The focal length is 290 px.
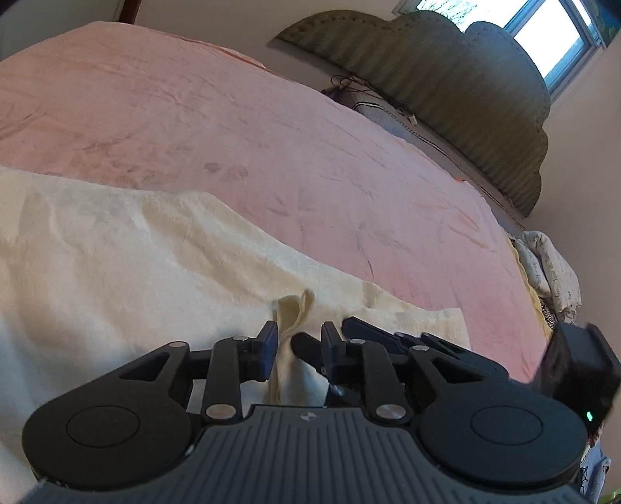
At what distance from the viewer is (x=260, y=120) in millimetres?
373

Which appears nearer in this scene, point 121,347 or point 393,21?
point 121,347

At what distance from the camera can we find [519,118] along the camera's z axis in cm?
123.0

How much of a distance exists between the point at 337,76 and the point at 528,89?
114.1 cm

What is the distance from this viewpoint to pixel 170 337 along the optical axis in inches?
5.98

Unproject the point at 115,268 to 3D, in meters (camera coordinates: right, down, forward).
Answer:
(-0.120, 0.005, 0.149)

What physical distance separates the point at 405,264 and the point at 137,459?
0.350 m

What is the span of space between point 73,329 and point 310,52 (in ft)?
4.547

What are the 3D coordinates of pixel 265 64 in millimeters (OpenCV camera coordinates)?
(-204, -916, 1117)

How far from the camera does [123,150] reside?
8.48 inches

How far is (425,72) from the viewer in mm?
1108

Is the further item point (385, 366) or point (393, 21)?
point (393, 21)

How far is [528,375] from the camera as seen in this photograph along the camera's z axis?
1.274 feet

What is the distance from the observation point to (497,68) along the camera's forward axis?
102.5cm

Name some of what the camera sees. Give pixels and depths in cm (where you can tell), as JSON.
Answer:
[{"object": "pink bed", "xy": [271, 147], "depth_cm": 34.6}, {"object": "padded green headboard", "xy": [466, 77], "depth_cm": 109.7}, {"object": "window", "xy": [559, 43]}, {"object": "cream fabric", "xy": [290, 322], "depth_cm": 19.0}]

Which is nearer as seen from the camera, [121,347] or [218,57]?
[121,347]

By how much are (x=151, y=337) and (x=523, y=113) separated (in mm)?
1960

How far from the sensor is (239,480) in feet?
0.134
